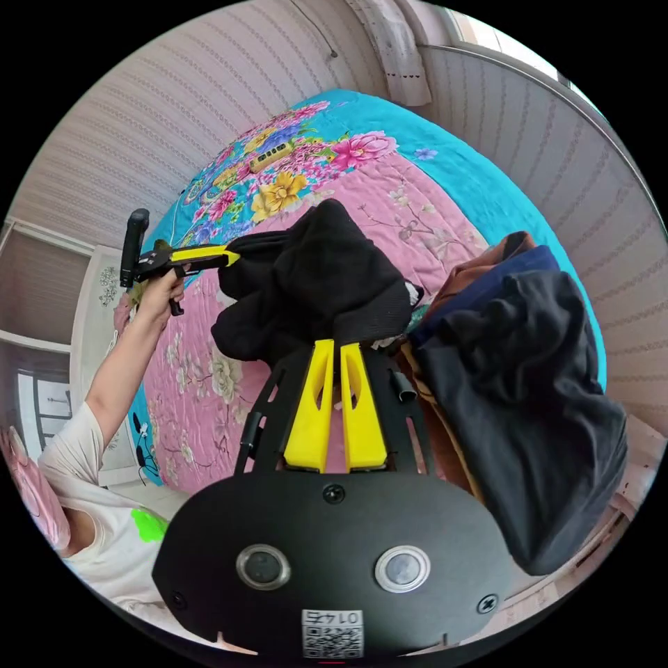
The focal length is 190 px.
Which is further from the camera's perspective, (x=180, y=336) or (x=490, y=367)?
(x=180, y=336)

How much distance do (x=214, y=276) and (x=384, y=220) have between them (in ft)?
1.480

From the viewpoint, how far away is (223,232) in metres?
0.494

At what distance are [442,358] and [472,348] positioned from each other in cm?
2.0

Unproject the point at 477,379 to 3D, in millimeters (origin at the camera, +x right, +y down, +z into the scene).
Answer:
(87, 24, 99)

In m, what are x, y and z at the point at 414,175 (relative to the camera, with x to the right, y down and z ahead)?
(0.165, -0.341, 0.298)

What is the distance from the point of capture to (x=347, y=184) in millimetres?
358

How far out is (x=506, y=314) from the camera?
3.11 inches

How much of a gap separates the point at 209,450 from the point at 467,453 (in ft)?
1.899

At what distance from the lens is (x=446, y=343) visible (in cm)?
11.1

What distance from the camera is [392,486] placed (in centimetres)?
4.5

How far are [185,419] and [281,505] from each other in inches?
25.20

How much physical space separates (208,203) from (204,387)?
710 mm

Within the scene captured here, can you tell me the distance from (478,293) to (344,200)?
0.362m

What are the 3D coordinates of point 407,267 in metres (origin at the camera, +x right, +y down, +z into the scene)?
(0.117, -0.117, 0.289)

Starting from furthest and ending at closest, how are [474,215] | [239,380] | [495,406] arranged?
[239,380] → [474,215] → [495,406]

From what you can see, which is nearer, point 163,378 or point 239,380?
point 239,380

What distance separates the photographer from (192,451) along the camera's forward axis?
44.0 cm

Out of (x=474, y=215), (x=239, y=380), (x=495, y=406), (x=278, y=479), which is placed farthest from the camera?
(x=239, y=380)

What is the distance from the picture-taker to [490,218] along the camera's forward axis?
241 mm

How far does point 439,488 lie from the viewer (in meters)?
0.042

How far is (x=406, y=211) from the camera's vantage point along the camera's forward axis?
29.8 cm

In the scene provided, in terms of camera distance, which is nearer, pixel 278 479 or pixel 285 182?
pixel 278 479
